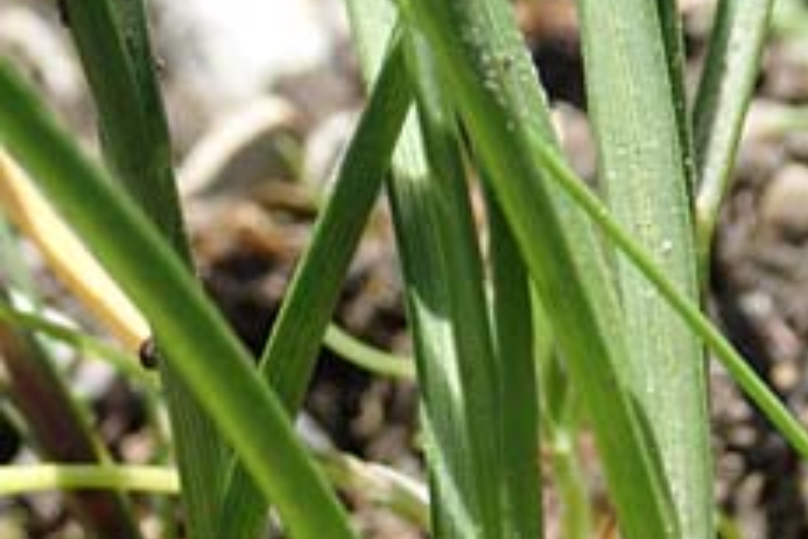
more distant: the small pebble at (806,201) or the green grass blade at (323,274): small pebble
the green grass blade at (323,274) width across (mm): 3
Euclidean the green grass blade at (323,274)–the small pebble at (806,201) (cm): 10
